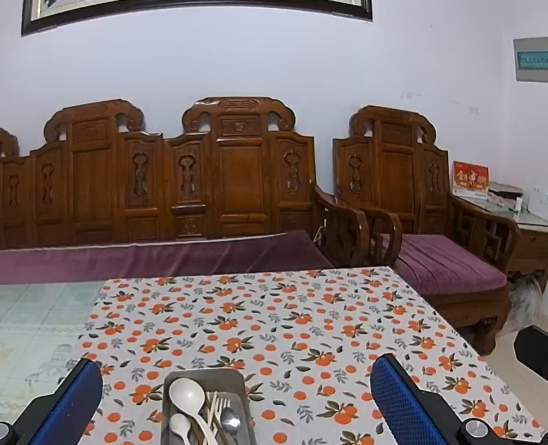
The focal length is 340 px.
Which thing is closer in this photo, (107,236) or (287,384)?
(287,384)

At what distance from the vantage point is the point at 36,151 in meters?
1.34

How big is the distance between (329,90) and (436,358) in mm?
1357

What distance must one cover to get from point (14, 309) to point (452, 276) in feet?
4.77

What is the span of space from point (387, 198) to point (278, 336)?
1.23 metres

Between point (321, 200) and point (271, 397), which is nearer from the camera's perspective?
point (271, 397)

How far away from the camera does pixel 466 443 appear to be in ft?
0.20

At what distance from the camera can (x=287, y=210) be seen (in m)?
1.58

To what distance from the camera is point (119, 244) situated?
143.4 centimetres

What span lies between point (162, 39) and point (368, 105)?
105.4 cm

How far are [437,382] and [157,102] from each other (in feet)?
5.00

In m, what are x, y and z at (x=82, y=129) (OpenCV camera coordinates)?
(-0.896, -0.476, 1.375)

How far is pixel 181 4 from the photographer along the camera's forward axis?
4.383ft

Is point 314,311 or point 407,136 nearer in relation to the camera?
point 314,311

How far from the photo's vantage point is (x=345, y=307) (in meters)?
0.78

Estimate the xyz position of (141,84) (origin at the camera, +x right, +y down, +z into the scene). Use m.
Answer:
(-0.605, -0.678, 1.414)

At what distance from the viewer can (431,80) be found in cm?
164.1

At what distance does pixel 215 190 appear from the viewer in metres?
1.52

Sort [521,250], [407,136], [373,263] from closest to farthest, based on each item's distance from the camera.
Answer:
[373,263] < [521,250] < [407,136]

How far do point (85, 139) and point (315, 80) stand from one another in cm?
114.4

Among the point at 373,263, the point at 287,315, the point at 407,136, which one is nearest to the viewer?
the point at 287,315

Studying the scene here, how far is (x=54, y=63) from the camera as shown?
1285mm

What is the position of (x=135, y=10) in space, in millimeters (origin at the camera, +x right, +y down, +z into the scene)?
(-627, -1066, 1301)
